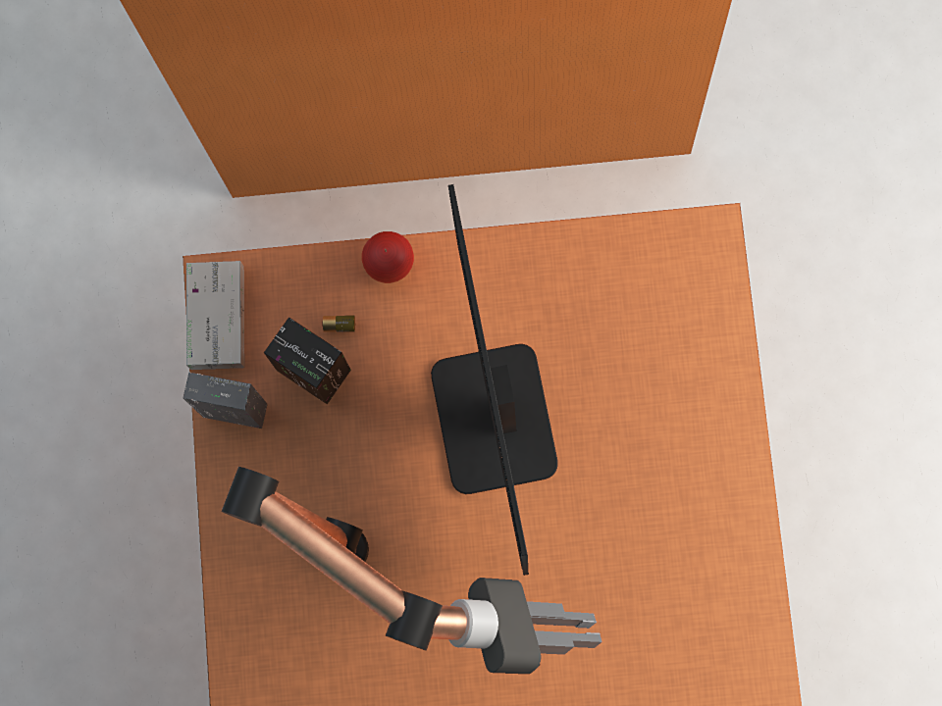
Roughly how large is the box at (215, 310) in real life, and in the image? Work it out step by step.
Real size ≈ 17.1 cm
Endpoints: (215, 262), (215, 368)
Size in pixels = 368 - 262 = 106 px
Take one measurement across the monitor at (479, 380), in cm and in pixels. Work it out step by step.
Real size ≈ 16.9 cm
Endpoints: (434, 390), (539, 369)
Size in pixels = sqrt((539 - 434)^2 + (390 - 369)^2) = 107 px
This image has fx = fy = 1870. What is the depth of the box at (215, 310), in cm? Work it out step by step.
Depth = focal length * real size / size in pixels = 1870 * 17.1 / 106 = 301.7 cm
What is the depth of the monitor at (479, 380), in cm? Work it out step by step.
Depth = focal length * real size / size in pixels = 1870 * 16.9 / 107 = 295.4 cm
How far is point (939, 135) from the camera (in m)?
3.731
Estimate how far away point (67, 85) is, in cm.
381.6
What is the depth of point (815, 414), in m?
3.629
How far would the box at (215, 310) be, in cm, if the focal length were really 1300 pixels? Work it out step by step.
Depth = focal length * real size / size in pixels = 1300 * 17.1 / 106 = 209.7 cm
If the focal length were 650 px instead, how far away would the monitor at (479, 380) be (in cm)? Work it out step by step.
Depth = focal length * real size / size in pixels = 650 * 16.9 / 107 = 102.7 cm
